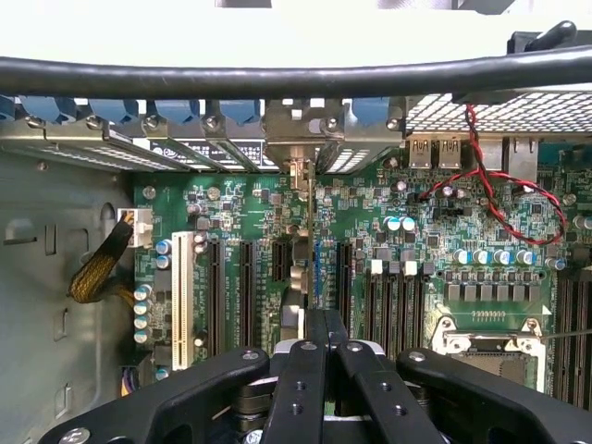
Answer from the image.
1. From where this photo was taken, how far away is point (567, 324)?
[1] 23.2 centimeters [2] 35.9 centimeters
1
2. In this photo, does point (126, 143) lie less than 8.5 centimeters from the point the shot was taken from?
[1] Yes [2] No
2
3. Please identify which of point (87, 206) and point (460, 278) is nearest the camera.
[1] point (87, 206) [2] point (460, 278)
1
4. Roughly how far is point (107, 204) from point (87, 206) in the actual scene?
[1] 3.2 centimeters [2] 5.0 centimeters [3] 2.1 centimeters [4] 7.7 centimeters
3
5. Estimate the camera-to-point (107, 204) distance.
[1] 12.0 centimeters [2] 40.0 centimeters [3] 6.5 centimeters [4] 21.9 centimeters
4
